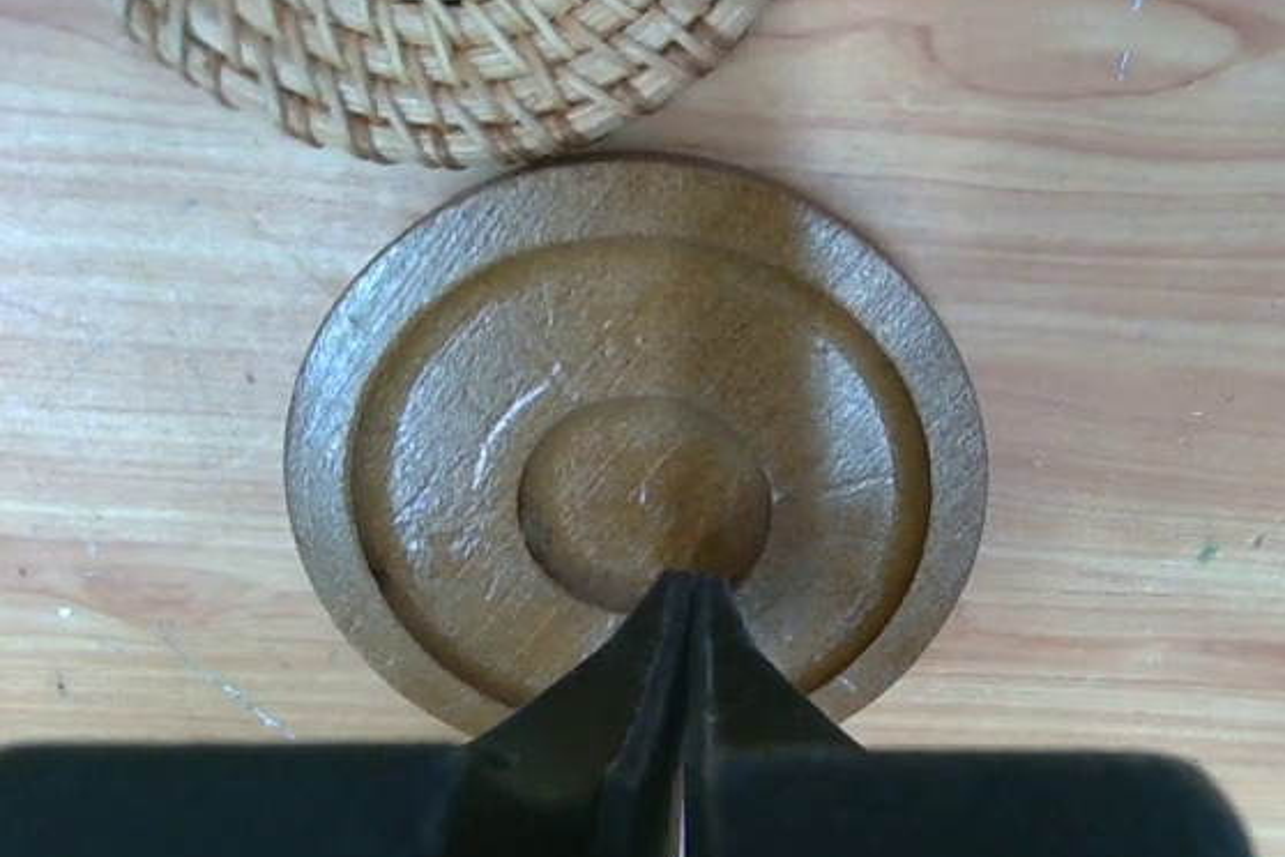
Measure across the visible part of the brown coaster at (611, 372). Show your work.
Physical size ≈ 10.9 cm
Edges: (287, 454), (982, 427)
Size in the image = √((982 − 287)² + (454 − 427)²) = 696 px
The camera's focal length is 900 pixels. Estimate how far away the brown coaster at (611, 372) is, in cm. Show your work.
Depth = focal length × physical size / size in the image = 900 × 10.9 / 696 = 14.1 cm
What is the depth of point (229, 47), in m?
0.115
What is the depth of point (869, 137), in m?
0.127
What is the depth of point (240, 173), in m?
0.125
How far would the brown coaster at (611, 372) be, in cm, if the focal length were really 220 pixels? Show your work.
Depth = focal length × physical size / size in the image = 220 × 10.9 / 696 = 3.4 cm
